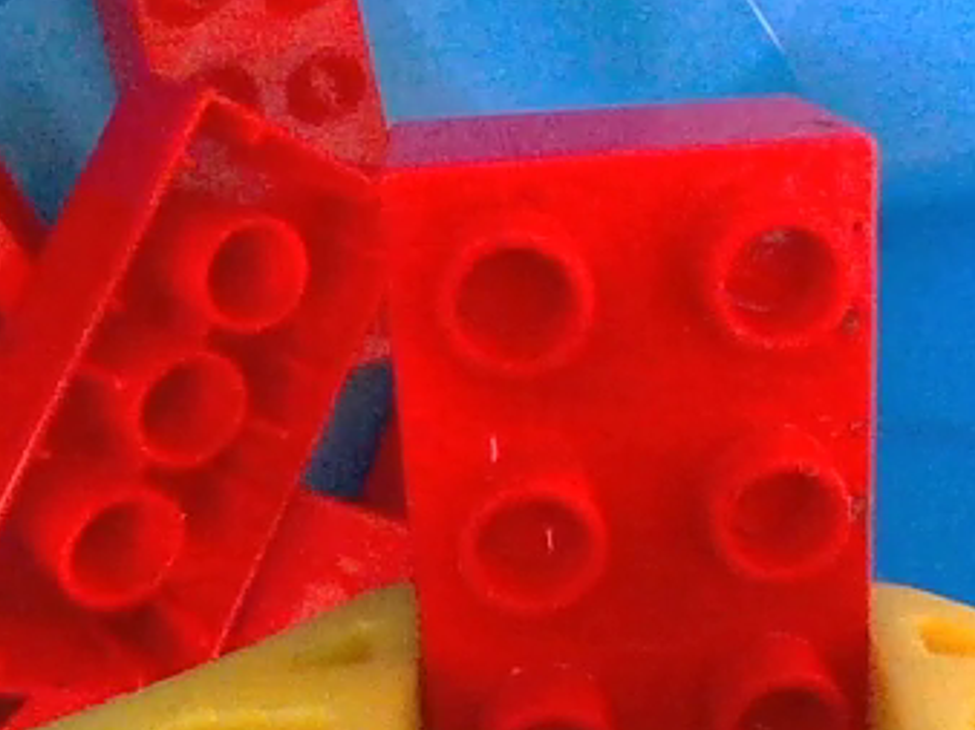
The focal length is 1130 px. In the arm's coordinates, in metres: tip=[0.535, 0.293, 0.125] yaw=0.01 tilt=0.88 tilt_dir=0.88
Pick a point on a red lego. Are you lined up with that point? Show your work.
Red lego: at (636, 362)
Where the gripper would land if lowered vertically: (651, 647)
Error right in the image ≈ -0.016 m
Error up in the image ≈ 0.021 m
Image right, in the arm's axes = (cos(yaw), sin(yaw)) = (cos(0.01), sin(0.01)) = (1.000, 0.010)
Image up, in the arm's axes = (-sin(yaw), cos(yaw)) = (-0.010, 1.000)
Move = error right × image right + error up × image up = -0.016 × (1.000, 0.010) + 0.021 × (-0.010, 1.000) = (-0.016, 0.021) m
Goal = tip + move = (0.535, 0.293) + (-0.016, 0.021) = (0.519, 0.314) m
Length of the move = √((-0.016)² + 0.021²) = 0.026 m
Lined up (within 0.02 m)? 0.026 ≥ 0.02, so no
